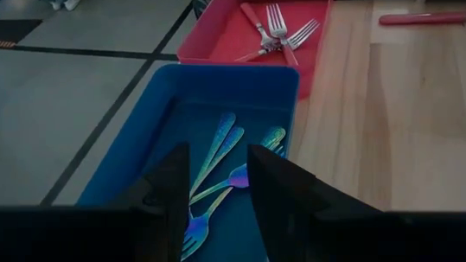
| left/right shift for the fork at (277, 27) | 11.8 cm to the right |
| the fork at (277, 27) height off gripper centerline, wrist view | 2.4 cm up |
| the fork at (277, 27) distance along gripper axis | 38.8 cm |
